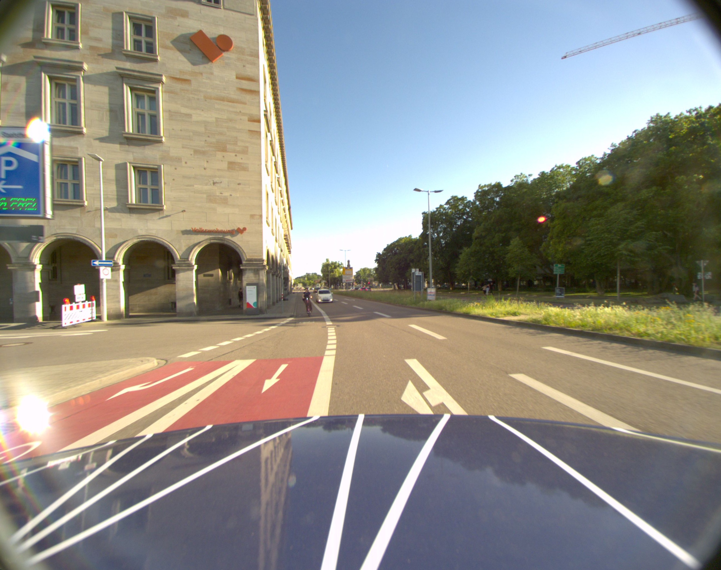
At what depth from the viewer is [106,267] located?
43.7 feet

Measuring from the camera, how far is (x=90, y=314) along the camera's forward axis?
16350mm

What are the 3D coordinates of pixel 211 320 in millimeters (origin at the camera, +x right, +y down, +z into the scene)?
(-8318, 1803, 13996)

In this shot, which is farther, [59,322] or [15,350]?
[59,322]

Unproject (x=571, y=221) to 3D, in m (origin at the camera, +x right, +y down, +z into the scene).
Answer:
(23.16, -7.25, 27.97)

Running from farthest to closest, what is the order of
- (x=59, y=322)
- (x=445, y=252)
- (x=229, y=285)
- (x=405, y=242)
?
(x=405, y=242) → (x=445, y=252) → (x=229, y=285) → (x=59, y=322)

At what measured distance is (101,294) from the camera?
1363 centimetres

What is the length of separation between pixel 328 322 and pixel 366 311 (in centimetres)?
510

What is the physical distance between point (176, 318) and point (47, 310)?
627 cm

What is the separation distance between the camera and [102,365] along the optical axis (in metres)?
6.03

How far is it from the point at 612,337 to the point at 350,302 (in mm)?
21704

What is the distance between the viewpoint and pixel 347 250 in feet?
164

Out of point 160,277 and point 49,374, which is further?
point 160,277

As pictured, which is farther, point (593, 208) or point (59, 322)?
point (593, 208)

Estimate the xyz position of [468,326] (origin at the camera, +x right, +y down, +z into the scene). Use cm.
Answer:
(418, 150, 994)

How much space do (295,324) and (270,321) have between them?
2249 mm

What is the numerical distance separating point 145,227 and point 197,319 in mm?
5840

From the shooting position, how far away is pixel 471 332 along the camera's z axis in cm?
862

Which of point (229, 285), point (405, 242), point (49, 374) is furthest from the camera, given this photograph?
point (405, 242)

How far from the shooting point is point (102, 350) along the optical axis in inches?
302

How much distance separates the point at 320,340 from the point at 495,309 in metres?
9.36

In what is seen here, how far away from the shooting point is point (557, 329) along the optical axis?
750 cm

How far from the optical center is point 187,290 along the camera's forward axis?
14.7 m
